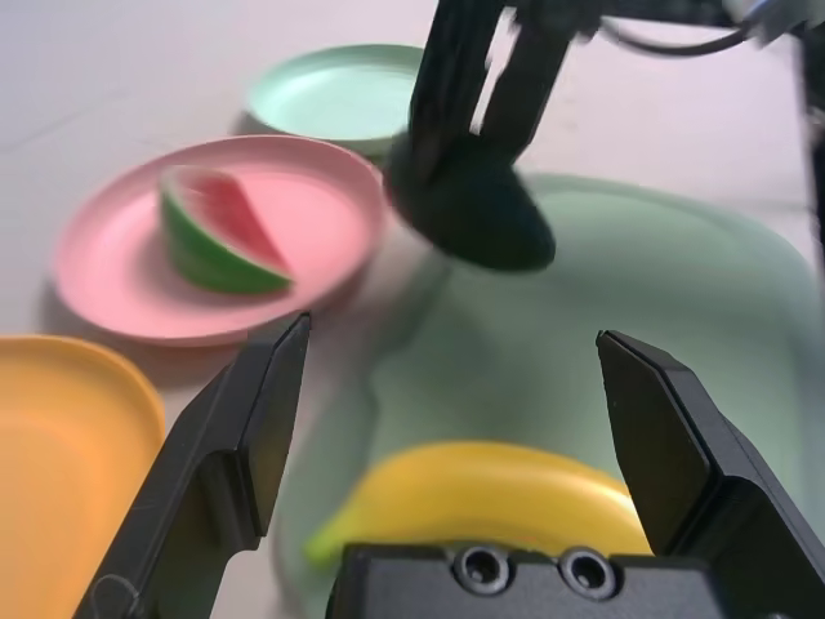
**The mint green plate at pixel (342, 96) and the watermelon at pixel (219, 245): which of them is farther from the lens?**
The mint green plate.

**I need the width of the watermelon at pixel (219, 245).**
Around 60mm.

**How far away does the banana at pixel (499, 493) sit from the point where this was shot?**
Around 179mm.

